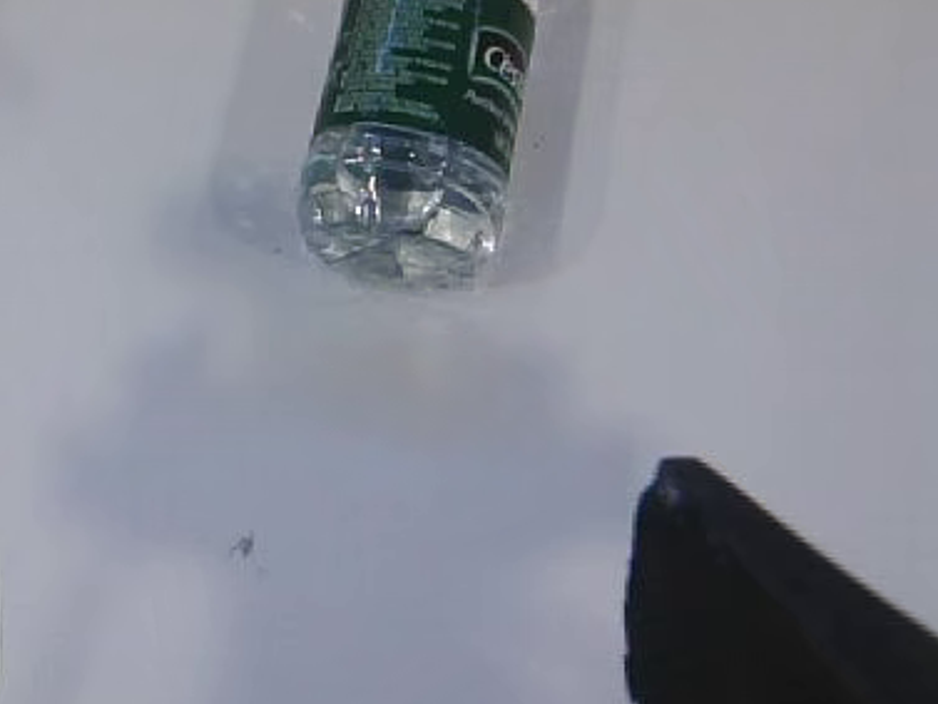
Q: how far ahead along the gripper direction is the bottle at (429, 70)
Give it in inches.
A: 9 inches ahead.
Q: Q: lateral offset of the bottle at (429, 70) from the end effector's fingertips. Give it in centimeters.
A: Looks like 4 centimeters right.
